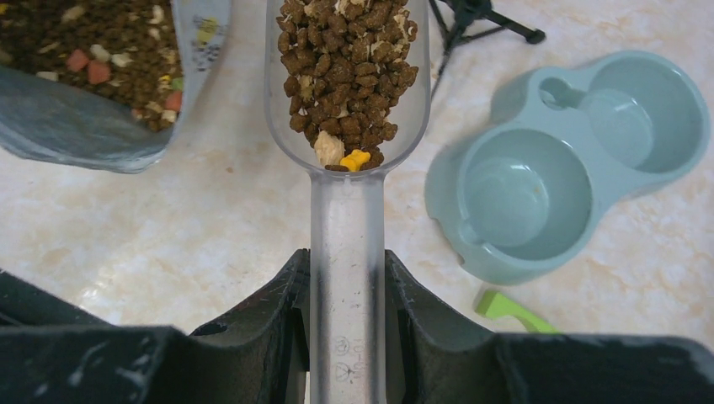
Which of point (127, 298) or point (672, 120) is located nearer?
point (127, 298)

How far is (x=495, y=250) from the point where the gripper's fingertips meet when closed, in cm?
21.0

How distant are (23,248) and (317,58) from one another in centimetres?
36.9

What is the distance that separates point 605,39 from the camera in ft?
1.39

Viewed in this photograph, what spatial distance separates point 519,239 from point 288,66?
0.32 m

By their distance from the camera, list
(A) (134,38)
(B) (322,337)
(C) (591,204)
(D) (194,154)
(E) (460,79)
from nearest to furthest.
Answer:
1. (B) (322,337)
2. (A) (134,38)
3. (C) (591,204)
4. (D) (194,154)
5. (E) (460,79)

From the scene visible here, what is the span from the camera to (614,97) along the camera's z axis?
15.55 inches

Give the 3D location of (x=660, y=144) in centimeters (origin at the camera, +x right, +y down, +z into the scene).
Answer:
(32.3, -6.4, 38.3)

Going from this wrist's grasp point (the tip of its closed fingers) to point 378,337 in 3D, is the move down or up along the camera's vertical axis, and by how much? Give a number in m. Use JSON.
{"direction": "down", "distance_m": 0.020}

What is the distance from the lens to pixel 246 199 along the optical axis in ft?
1.17

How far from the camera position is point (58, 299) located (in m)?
0.33

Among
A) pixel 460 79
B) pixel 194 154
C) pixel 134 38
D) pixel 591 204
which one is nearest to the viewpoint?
pixel 134 38

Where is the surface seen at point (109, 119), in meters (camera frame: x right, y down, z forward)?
(-0.192, -0.066, 0.279)

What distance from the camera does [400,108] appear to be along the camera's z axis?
12.6cm

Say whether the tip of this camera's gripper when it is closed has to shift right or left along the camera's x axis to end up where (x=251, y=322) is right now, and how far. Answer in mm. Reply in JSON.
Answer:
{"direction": "left", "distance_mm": 18}

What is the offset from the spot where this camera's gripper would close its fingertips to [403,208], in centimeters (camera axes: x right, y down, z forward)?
(5.1, -1.7, 21.9)

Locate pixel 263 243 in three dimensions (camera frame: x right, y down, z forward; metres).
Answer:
(-0.090, 0.038, 0.350)

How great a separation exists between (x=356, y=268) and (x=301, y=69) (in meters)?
0.07

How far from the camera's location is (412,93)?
12.8 centimetres

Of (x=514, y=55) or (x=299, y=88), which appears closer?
(x=299, y=88)

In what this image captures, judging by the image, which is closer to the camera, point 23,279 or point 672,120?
point 23,279

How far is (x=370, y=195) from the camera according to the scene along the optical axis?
0.12 metres

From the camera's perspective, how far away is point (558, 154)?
0.35 metres

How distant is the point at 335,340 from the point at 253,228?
260mm

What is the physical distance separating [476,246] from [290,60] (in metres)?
0.25

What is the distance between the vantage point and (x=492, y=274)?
13.44 inches

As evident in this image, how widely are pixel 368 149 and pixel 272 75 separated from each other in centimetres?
4.2
